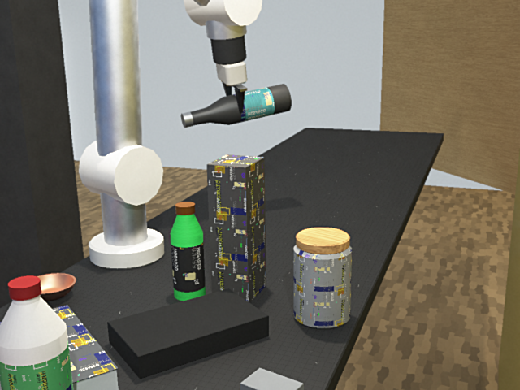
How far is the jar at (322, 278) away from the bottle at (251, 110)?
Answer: About 0.533 m.
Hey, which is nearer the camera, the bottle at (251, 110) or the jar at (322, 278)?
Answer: That would be the jar.
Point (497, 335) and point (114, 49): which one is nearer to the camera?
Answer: Point (114, 49) sits closer.
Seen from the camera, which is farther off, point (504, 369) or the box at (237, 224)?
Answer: Point (504, 369) is farther.
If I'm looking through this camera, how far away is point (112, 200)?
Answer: Maybe 1.103 m.
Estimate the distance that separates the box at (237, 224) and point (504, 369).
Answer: About 1.523 m.
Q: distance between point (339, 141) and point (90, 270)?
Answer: About 1.288 m, straight-line.
